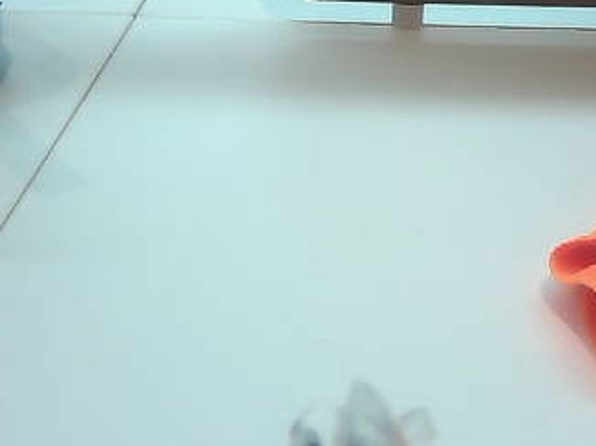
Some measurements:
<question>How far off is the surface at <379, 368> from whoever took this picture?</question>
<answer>Along the camera's viewing axis, the surface at <379, 368> is 32.4 centimetres out.</answer>
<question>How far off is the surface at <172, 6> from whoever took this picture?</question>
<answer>Along the camera's viewing axis, the surface at <172, 6> is 65.1 centimetres out.</answer>
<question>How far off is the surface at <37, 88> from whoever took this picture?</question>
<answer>Along the camera's viewing axis, the surface at <37, 88> is 53.3 centimetres out.</answer>
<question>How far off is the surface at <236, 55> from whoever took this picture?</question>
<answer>Along the camera's viewing axis, the surface at <236, 55> is 57.2 centimetres out.</answer>
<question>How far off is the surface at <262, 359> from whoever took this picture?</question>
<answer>Along the camera's viewing axis, the surface at <262, 359> is 33.2 centimetres out.</answer>
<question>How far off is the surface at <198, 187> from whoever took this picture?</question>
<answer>Along the camera's viewing axis, the surface at <198, 187> is 43.5 centimetres out.</answer>
